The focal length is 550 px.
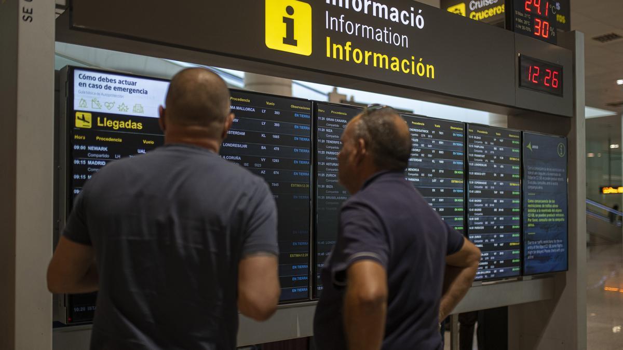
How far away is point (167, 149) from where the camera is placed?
1350 millimetres

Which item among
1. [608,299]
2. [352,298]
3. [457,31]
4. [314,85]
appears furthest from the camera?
[314,85]

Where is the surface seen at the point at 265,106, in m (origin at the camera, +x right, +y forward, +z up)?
(-0.24, 2.84, 0.35)

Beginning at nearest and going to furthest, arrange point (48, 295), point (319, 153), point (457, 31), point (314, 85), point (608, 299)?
point (48, 295) → point (319, 153) → point (457, 31) → point (608, 299) → point (314, 85)

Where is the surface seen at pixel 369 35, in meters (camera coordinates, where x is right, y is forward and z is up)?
(0.33, 3.14, 0.80)

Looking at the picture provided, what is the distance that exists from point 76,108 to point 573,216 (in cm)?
380

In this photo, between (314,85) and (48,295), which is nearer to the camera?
(48,295)

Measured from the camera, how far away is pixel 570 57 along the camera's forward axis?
174 inches

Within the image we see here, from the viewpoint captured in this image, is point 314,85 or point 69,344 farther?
point 314,85

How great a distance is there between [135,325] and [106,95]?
1.36 metres

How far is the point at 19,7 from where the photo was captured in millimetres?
1968

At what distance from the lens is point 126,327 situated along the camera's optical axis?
1277 millimetres

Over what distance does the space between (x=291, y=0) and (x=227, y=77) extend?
9.24m

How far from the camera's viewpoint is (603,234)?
68.1 feet

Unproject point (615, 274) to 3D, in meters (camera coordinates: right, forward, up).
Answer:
(6.39, 11.55, -2.09)

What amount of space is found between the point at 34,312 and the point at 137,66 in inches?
225

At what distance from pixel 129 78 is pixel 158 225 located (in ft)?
4.40

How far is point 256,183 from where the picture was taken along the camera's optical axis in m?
1.34

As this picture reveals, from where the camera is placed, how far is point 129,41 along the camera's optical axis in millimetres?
2357

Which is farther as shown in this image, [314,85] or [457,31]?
[314,85]

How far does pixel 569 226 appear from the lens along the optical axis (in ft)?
14.6

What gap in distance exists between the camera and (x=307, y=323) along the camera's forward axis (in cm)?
299

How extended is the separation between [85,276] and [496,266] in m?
3.13
